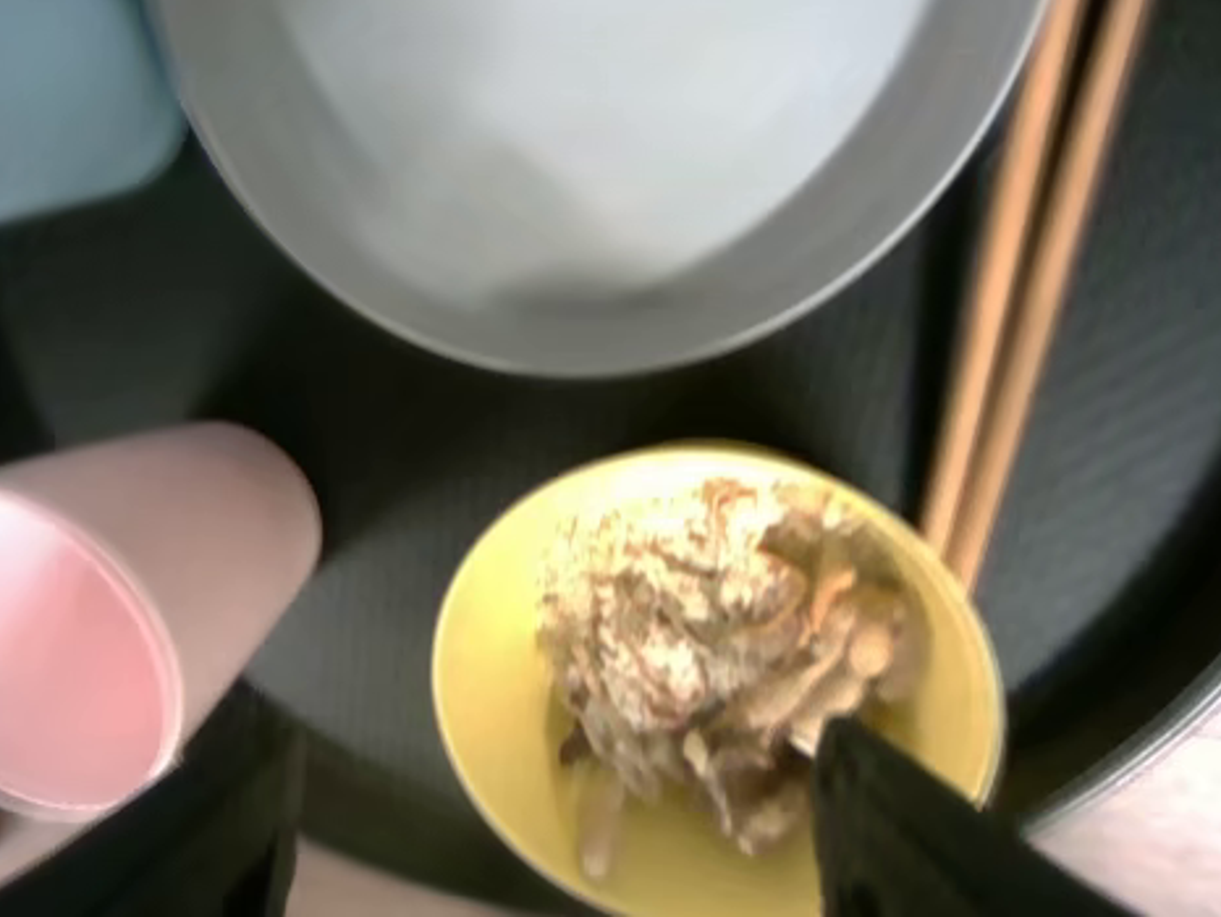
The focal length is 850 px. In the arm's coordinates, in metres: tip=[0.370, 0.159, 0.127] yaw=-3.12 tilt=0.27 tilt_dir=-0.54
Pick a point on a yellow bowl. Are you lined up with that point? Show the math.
Yellow bowl: at (682, 873)
Where the gripper would land: (669, 440)
Error right in the image ≈ 0.011 m
Error up in the image ≈ -0.098 m
Image right, in the arm's axes = (cos(yaw), sin(yaw)) = (cos(-3.12), sin(-3.12)) = (-1.000, -0.022)
Image up, in the arm's axes = (-sin(yaw), cos(yaw)) = (0.022, -1.000)
Move = error right × image right + error up × image up = 0.011 × (-1.000, -0.022) + (-0.098) × (0.022, -1.000) = (-0.013, 0.098) m
New position = tip + move = (0.370, 0.159) + (-0.013, 0.098) = (0.357, 0.257) m
Length of the move = √((-0.013)² + 0.098²) = 0.099 m
Lined up (within 0.02 m)? 0.099 ≥ 0.02, so no
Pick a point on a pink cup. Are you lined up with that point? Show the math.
Pink cup: at (72, 588)
Where the gripper would land: (669, 440)
Error right in the image ≈ -0.138 m
Error up in the image ≈ -0.032 m
Image right, in the arm's axes = (cos(yaw), sin(yaw)) = (cos(-3.12), sin(-3.12)) = (-1.000, -0.022)
Image up, in the arm's axes = (-sin(yaw), cos(yaw)) = (0.022, -1.000)
Move = error right × image right + error up × image up = -0.138 × (-1.000, -0.022) + (-0.032) × (0.022, -1.000) = (0.137, 0.035) m
New position = tip + move = (0.370, 0.159) + (0.137, 0.035) = (0.507, 0.194) m
Length of the move = √(0.137² + 0.035²) = 0.141 m
Lined up (within 0.02 m)? 0.141 ≥ 0.02, so no
